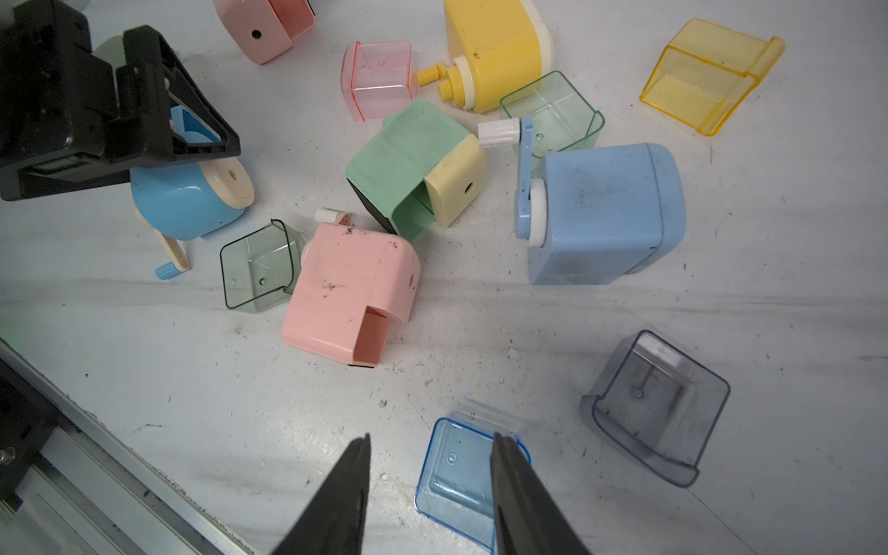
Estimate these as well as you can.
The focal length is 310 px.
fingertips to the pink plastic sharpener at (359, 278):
4 in
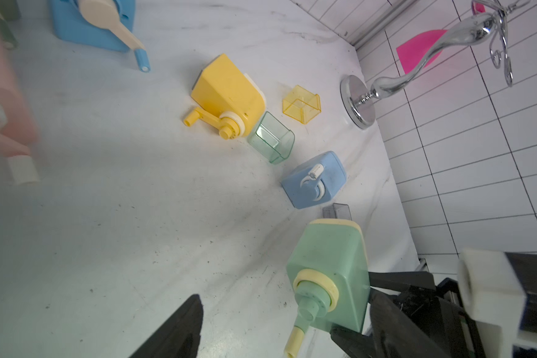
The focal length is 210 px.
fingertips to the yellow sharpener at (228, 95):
9 in
